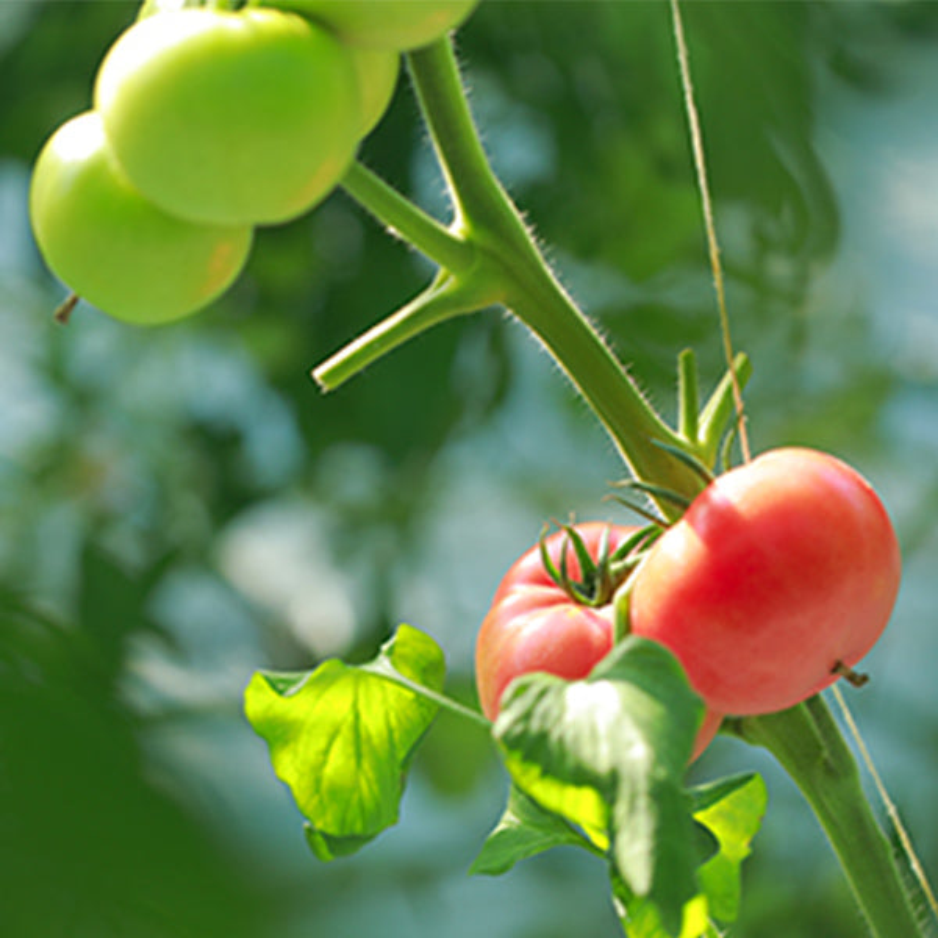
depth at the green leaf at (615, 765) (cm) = 42.9
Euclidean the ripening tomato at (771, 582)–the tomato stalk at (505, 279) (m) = 0.118
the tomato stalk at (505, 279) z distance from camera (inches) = 20.5
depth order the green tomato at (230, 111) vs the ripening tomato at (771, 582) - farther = ripening tomato
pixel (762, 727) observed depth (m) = 0.543
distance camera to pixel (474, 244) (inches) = 20.4
